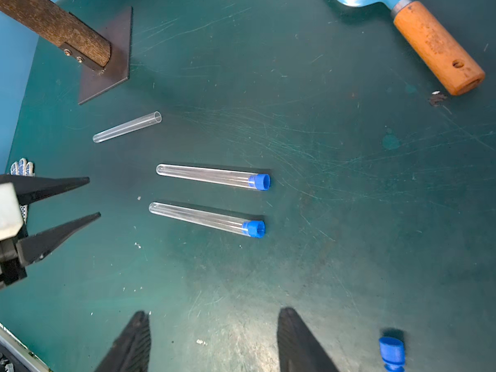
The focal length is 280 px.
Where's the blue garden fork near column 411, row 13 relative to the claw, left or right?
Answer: Right.
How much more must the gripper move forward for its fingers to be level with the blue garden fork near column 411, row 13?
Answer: 0.198 m.
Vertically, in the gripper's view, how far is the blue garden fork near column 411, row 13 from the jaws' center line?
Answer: 0.095 m up.
